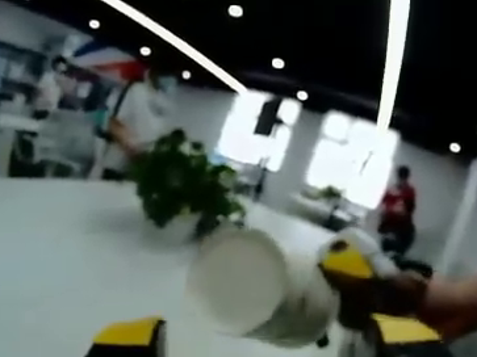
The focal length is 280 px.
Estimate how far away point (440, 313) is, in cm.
24.1
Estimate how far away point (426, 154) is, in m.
4.573
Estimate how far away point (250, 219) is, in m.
1.500
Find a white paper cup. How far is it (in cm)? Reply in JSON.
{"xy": [266, 293], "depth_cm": 11.8}
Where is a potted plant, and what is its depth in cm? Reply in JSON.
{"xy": [181, 187], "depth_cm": 72.7}
